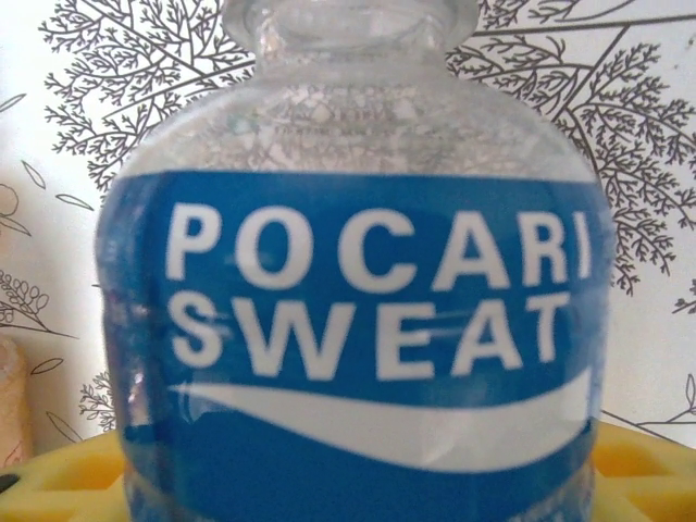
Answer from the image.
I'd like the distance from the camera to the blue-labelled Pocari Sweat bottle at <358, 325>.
0.053 m.
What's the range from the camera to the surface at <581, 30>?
0.080 m.
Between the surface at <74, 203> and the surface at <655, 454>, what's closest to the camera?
The surface at <655, 454>.
